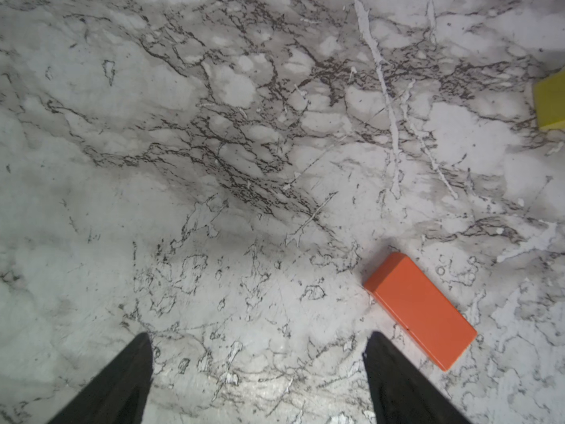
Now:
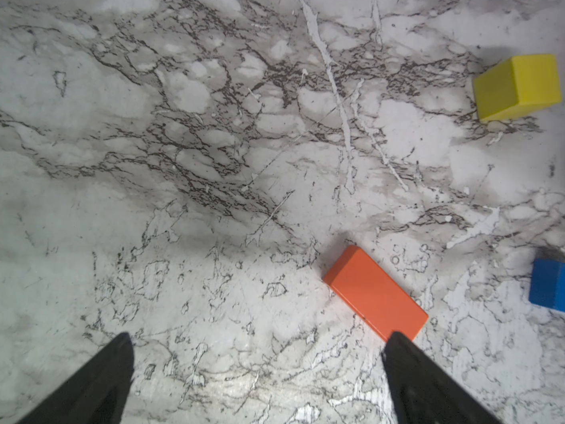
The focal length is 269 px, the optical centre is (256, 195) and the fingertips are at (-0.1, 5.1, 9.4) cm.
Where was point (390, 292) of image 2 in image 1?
[436, 304]
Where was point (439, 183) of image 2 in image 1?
[491, 193]
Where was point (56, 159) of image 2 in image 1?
[102, 147]
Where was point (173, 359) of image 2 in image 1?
[208, 355]
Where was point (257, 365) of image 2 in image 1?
[291, 368]
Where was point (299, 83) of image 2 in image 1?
[347, 81]
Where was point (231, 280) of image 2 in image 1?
[269, 279]
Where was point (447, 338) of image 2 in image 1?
[494, 357]
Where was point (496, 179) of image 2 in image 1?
[554, 191]
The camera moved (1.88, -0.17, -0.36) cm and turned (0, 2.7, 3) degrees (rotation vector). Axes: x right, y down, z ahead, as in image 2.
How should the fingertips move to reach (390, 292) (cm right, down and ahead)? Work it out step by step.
In image 1: (436, 304)
Lens distortion: small
With the camera's turn undone = (436, 304) rotated by (0, -2.7, -3) degrees = (423, 292)
Disparity in x = 423 - 390 = 33 px
Pixels from centre = 423 - 256 = 167 px
Depth = (focal length · move right - pixels from centre · move ahead) / disparity = (269 · 1.88 - 167 · (-0.36)) / 33 = (505.72 - (-60.12)) / 33 = 565.84 / 33 = 17.1 cm
Right of the camera ≈ 8.5 cm
Down from the camera ≈ 5.7 cm
Offset = (right, down, depth) - fingertips = (8.5, 5.7, 17.1) - (-0.1, 5.1, 9.4) = (8.6, 0.6, 7.7) cm
Between the fingers? no
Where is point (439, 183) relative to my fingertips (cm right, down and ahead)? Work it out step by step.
In image 1: (491, 193)
Lens distortion: small
With the camera's turn undone = (491, 193) rotated by (0, -2.7, -3) degrees = (469, 182)
Disparity in x = 469 - 439 = 30 px
Pixels from centre = 469 - 256 = 213 px
Depth = (focal length · move right - pixels from centre · move ahead) / disparity = (269 · 1.88 - 213 · (-0.36)) / 30 = (505.72 - (-76.68)) / 30 = 582.4 / 30 = 19.4 cm
Right of the camera = (x - centre x) · depth / focal length = (439 - 256) · 19.4 / 269 = 13.2 cm
Down from the camera = (y - centre y) · depth / focal length = (183 - 195) · 19.4 / 269 = -0.9 cm
Offset = (right, down, depth) - fingertips = (13.2, -0.9, 19.4) - (-0.1, 5.1, 9.4) = (13.3, -6.0, 10.0) cm
Between the fingers? no
